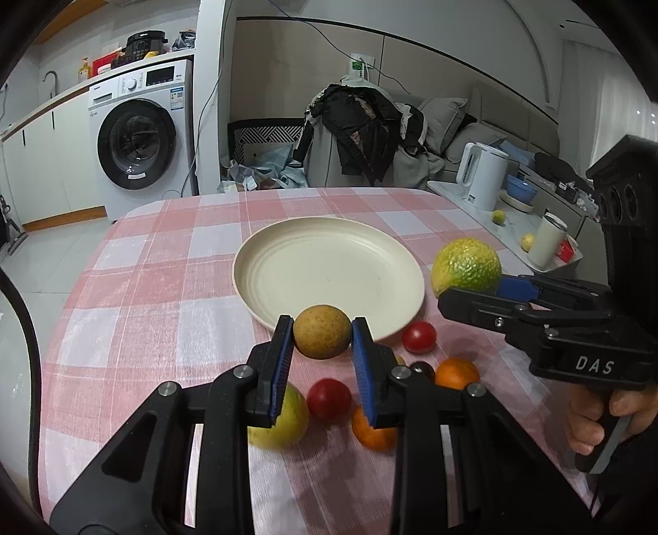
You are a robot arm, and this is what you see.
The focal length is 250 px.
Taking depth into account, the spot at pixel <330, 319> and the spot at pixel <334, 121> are 1323 mm apart.
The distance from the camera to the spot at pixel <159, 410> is 52 mm.
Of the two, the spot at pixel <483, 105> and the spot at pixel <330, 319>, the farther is the spot at pixel <483, 105>.
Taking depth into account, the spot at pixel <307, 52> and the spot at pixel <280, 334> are 2473 mm apart.
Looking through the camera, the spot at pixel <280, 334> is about 104 mm away.
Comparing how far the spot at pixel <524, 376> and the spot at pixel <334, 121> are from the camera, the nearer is the spot at pixel <524, 376>.
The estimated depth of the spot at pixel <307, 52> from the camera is 1705 mm.
